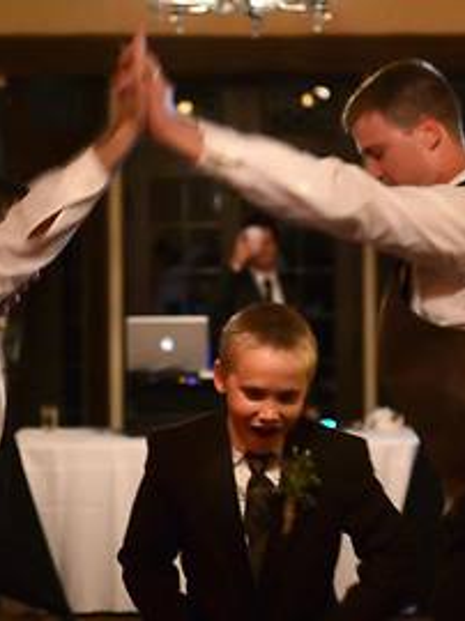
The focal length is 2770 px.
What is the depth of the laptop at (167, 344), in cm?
1029.0
